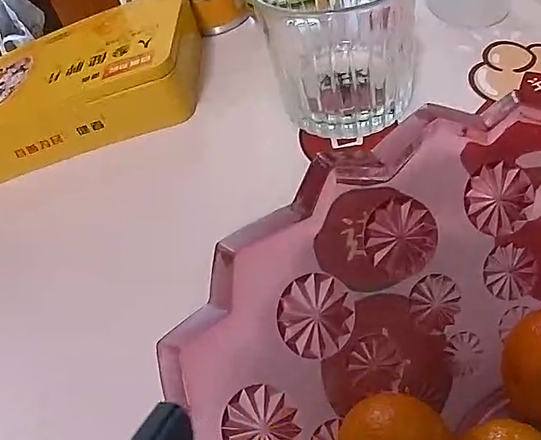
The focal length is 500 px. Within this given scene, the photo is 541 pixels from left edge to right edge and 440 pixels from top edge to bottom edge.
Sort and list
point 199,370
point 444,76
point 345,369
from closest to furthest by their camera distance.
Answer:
point 199,370 < point 345,369 < point 444,76

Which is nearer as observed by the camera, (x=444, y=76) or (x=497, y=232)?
(x=497, y=232)

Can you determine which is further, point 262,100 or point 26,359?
point 262,100

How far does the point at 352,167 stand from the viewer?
0.564ft

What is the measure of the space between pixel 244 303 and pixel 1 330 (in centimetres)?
18.7

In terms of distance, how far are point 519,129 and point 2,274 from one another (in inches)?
11.71

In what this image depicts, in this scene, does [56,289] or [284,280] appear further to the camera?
[56,289]

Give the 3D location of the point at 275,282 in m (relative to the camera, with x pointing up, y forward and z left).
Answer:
(-0.021, 0.165, -0.001)

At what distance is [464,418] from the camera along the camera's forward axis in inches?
6.83

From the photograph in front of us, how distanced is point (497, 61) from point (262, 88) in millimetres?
154

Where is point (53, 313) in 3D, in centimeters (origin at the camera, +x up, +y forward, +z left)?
(-4.8, 25.5, 12.3)

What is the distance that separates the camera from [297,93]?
26.0 cm

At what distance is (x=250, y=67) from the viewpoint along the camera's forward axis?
333 millimetres

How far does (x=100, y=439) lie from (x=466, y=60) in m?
0.304

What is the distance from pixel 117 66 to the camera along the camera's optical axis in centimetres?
28.8

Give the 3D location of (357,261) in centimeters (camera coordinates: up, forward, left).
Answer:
(-1.5, 17.6, -3.1)

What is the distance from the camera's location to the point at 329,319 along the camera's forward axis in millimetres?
171

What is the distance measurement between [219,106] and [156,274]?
0.121 meters

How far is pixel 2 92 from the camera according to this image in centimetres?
31.7

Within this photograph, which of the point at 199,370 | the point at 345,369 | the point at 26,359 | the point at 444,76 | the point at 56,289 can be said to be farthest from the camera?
the point at 444,76

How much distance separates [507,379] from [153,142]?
246mm

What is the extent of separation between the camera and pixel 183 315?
234mm

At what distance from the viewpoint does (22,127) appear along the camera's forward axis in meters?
0.300
